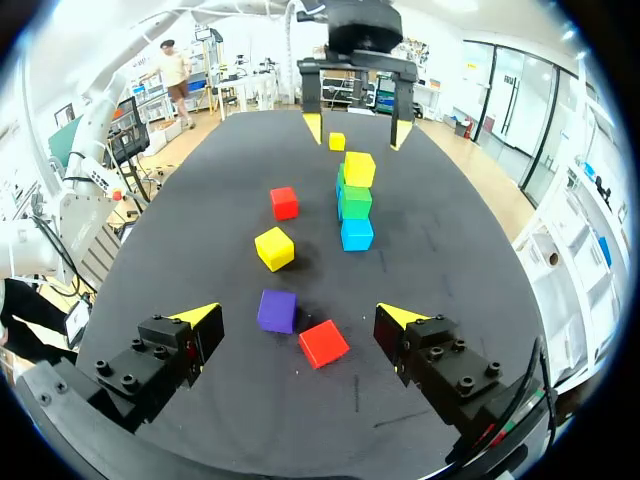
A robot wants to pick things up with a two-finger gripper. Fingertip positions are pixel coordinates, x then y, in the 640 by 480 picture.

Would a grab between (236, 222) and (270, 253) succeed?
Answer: No

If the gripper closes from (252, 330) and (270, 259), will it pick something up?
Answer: No

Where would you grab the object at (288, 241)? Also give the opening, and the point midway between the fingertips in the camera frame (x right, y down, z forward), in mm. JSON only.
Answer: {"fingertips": [[262, 279], [290, 235]], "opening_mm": 66, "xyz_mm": [-32, 26, 235]}

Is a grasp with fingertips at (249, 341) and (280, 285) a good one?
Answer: Yes

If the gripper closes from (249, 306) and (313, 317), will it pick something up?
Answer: Yes

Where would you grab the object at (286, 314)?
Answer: [[252, 312], [307, 319]]

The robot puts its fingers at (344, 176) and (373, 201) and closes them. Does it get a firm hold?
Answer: No

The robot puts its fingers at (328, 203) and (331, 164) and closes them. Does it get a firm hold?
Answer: No

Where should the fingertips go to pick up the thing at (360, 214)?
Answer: [[330, 185], [383, 189]]

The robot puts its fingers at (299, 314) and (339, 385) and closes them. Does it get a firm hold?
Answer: No

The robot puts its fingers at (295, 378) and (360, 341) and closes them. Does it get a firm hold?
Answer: Yes

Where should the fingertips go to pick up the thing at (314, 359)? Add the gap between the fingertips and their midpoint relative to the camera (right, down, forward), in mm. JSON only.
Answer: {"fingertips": [[294, 361], [347, 334]], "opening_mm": 54, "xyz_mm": [14, 103, 167]}

